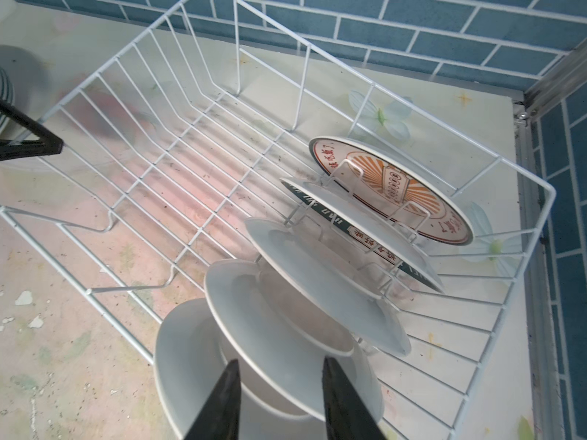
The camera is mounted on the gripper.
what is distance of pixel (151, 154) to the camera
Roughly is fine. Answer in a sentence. Pixel (151, 154) is at a depth of 37 centimetres.
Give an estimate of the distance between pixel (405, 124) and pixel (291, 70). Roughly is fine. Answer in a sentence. The estimated distance from pixel (291, 70) to pixel (405, 124) is 21 centimetres.
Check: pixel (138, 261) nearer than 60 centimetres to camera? yep
